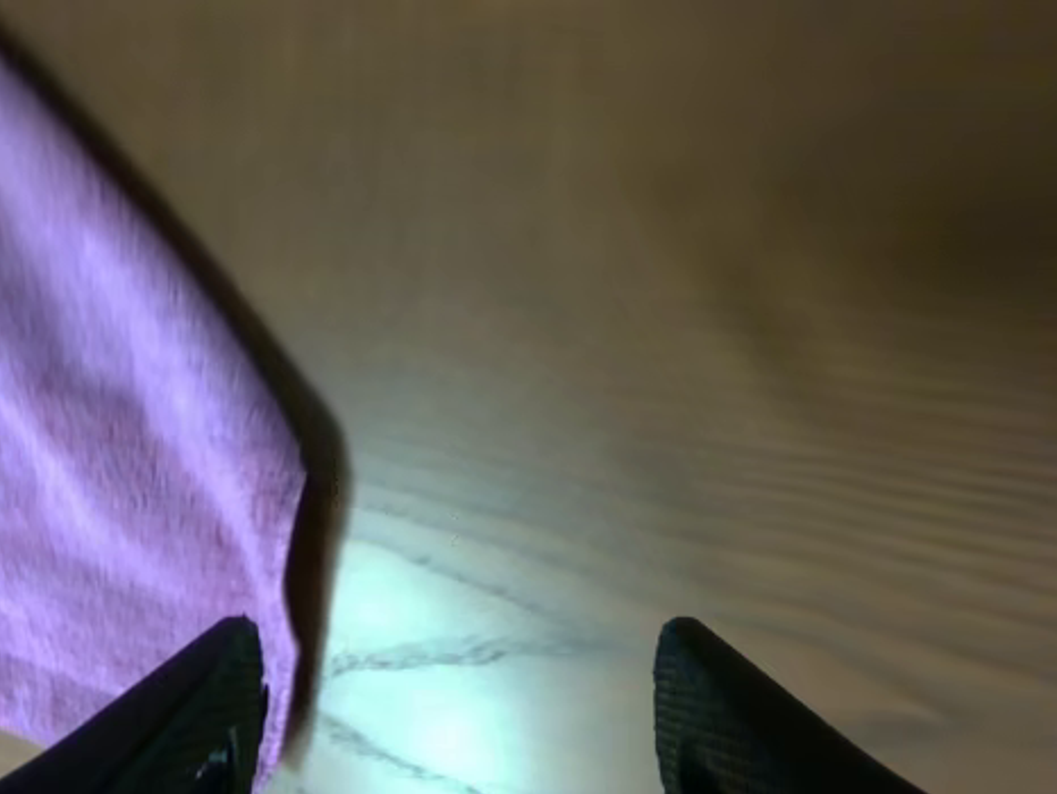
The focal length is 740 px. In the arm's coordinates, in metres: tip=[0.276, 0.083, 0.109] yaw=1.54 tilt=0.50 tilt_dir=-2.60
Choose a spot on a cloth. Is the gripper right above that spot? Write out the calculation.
Cloth: pixel (17, 463)
Where the gripper would land: (571, 521)
Offset right in the image ≈ -0.199 m
Offset up in the image ≈ 0.009 m
Image right, in the arm's axes = (cos(yaw), sin(yaw)) = (cos(1.54), sin(1.54)) = (0.031, 1.000)
Image up, in the arm's axes = (-sin(yaw), cos(yaw)) = (-1.000, 0.031)
Move = offset right × image right + offset up × image up = -0.199 × (0.031, 1.000) + 0.009 × (-1.000, 0.031) = (-0.015, -0.199) m
New position = tip + move = (0.276, 0.083) + (-0.015, -0.199) = (0.261, -0.116) m
Distance to move = √((-0.015)² + (-0.199)²) = 0.200 m
Lined up (within 0.02 m)? 0.200 ≥ 0.02, so no
